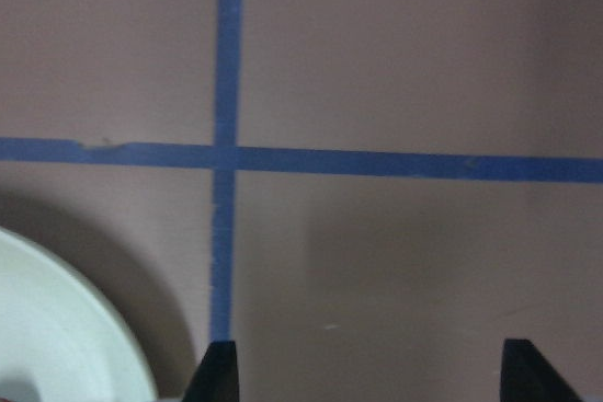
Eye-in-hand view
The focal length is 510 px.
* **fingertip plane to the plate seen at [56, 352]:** 63 millimeters
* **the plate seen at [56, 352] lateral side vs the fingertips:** left
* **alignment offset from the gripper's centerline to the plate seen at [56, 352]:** left: 136 millimeters and down: 26 millimeters
